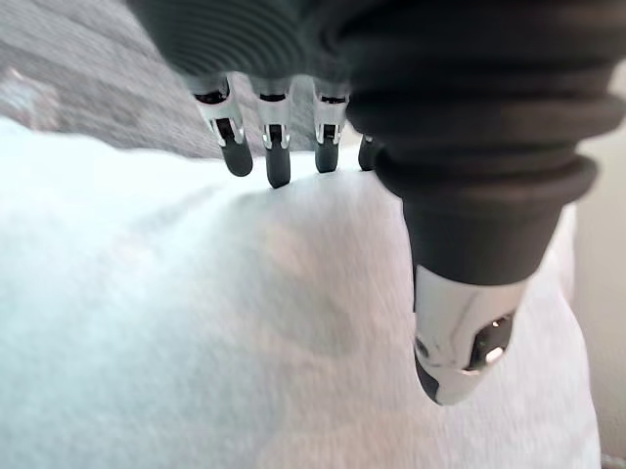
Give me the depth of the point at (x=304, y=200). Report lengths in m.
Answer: 0.151 m
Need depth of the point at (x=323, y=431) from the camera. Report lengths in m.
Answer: 0.099 m
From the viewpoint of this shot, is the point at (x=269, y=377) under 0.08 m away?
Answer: No
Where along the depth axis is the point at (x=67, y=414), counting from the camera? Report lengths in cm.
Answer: 14.7 cm
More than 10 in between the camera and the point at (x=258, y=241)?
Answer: No
